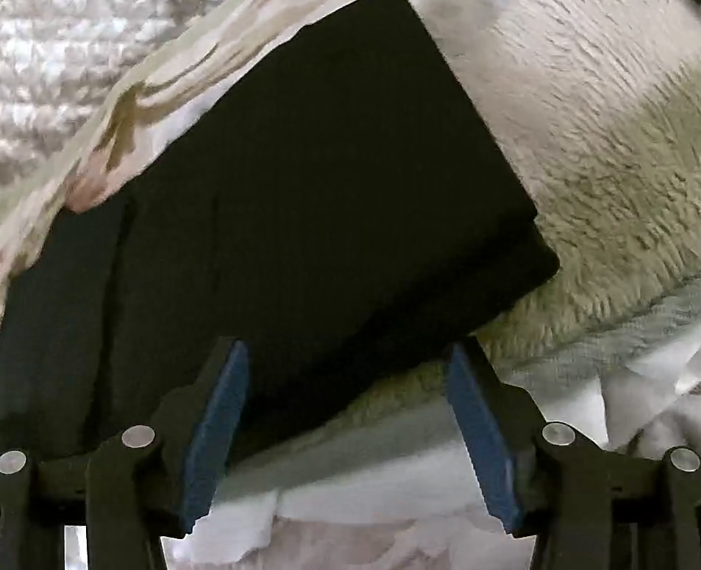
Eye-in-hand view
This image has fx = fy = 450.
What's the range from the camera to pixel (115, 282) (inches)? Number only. 8.4
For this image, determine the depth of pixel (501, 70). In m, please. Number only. 0.150
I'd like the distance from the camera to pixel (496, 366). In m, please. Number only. 0.121
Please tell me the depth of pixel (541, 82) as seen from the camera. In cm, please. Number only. 13.5
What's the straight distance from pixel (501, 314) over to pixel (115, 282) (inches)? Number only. 7.4
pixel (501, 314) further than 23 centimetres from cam no
